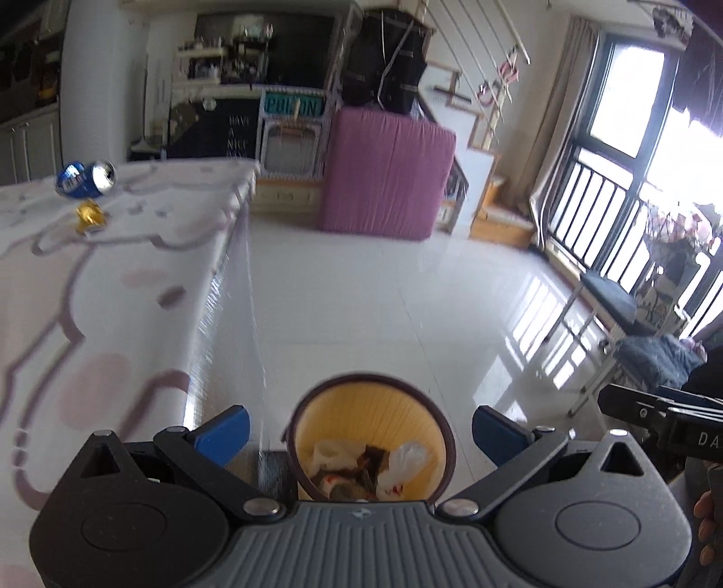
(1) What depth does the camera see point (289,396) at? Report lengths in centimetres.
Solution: 107.6 cm
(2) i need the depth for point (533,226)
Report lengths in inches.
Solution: 93.4 in
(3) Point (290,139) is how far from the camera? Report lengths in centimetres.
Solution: 170.8 cm
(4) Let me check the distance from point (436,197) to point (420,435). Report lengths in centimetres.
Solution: 172.3 cm
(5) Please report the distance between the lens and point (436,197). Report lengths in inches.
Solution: 75.1 in
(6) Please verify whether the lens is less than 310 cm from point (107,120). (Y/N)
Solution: Y
